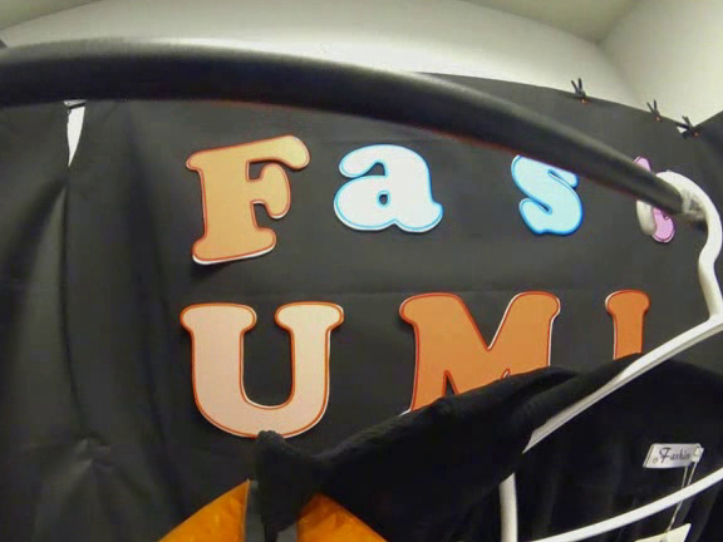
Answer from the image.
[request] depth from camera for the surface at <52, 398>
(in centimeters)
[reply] ~58.8 centimeters
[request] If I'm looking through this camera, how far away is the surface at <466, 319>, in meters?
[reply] ~0.756 meters
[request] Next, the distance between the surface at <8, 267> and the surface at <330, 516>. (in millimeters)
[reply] ~809 millimeters
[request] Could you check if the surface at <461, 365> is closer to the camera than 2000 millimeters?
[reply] Yes
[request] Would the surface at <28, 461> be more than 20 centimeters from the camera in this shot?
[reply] Yes
